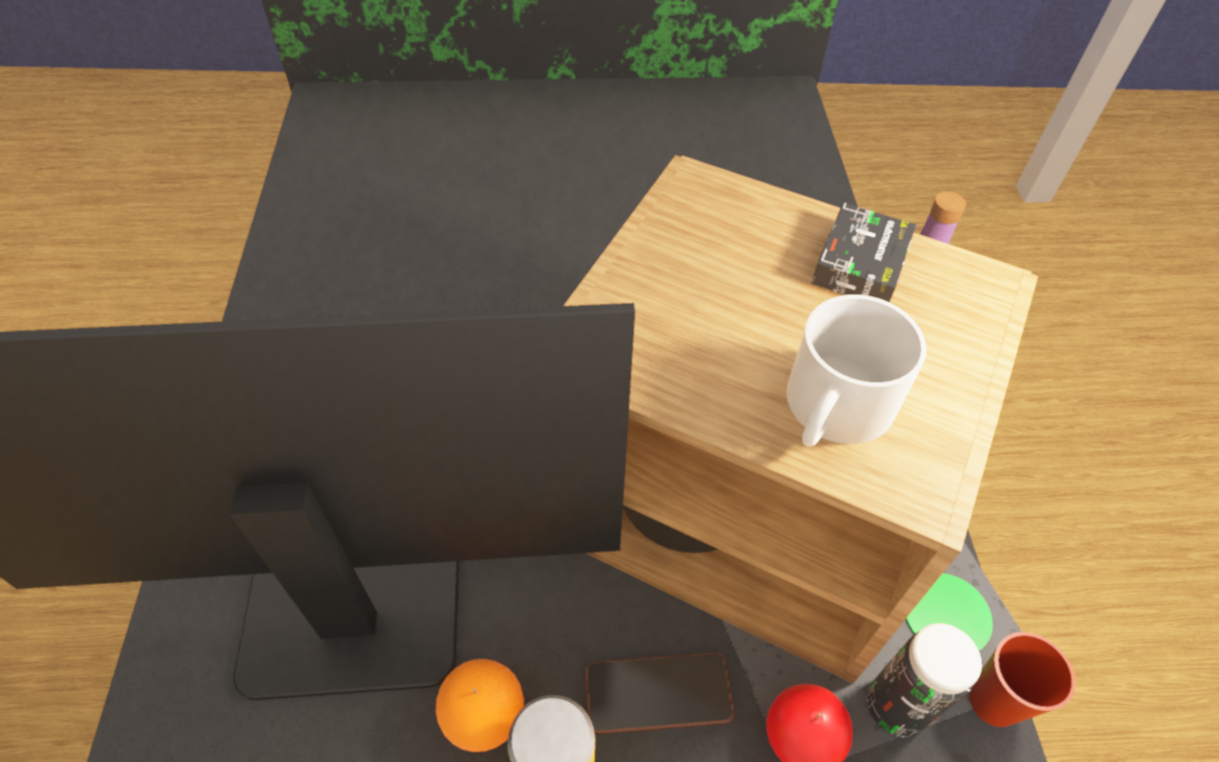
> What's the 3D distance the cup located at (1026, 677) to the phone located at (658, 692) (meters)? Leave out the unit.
0.361
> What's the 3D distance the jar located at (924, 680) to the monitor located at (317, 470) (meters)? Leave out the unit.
0.532
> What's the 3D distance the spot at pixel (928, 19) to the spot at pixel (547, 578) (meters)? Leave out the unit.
2.635
